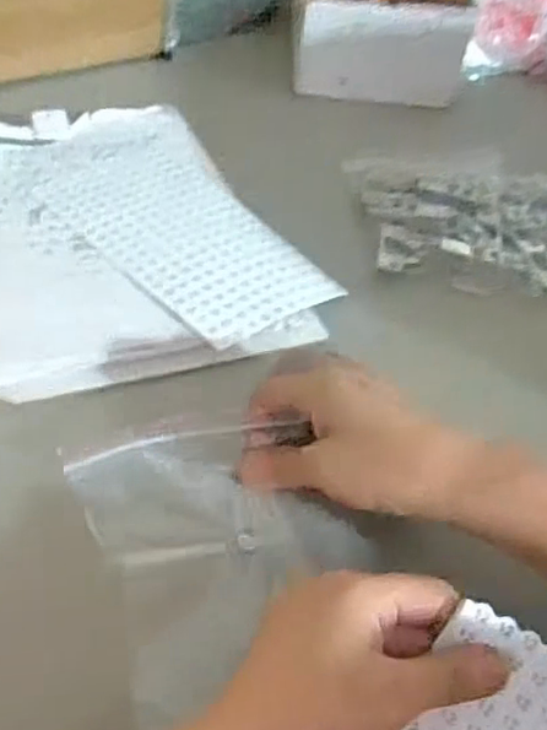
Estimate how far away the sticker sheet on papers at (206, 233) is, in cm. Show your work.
Edge pixels: (75, 119), (274, 332)
Real size ~ 22.4 cm
Apparent size = sqrt((274 - 75)**2 + (332 - 119)**2) = 291 px
Focal length ~ 760 px
Depth = focal length * real size / apparent size = 760 * 22.4 / 291 = 58.5 cm
